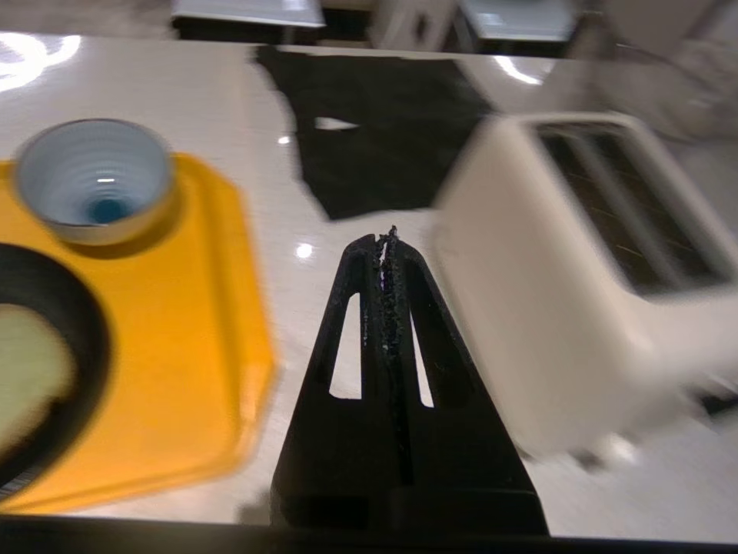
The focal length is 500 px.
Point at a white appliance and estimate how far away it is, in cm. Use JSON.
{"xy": [622, 312], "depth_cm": 26.5}
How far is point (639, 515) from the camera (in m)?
0.374
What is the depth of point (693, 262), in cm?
28.9
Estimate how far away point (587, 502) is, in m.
0.373
